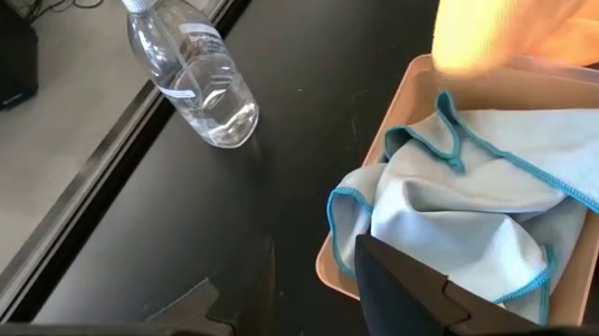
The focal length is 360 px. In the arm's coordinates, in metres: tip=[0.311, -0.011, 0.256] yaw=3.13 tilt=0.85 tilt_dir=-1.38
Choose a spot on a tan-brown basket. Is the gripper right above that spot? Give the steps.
Tan-brown basket: at (409, 97)
Where the gripper would land: (358, 332)
Error right in the image: about 0.076 m
Error up in the image: about 0.223 m
Image right, in the arm's axes = (cos(yaw), sin(yaw)) = (cos(3.13), sin(3.13)) = (-1.000, 0.012)
Image up, in the arm's axes = (-sin(yaw), cos(yaw)) = (-0.012, -1.000)
Move = error right * image right + error up * image up = 0.076 * (-1.000, 0.012) + 0.223 * (-0.012, -1.000) = (-0.079, -0.222) m
Target = tip + move = (0.311, -0.011) + (-0.079, -0.222) = (0.232, -0.233) m
Distance to move = sqrt((-0.079)^2 + (-0.222)^2) = 0.236 m
Lined up (within 0.02 m)? 0.236 >= 0.02, so no
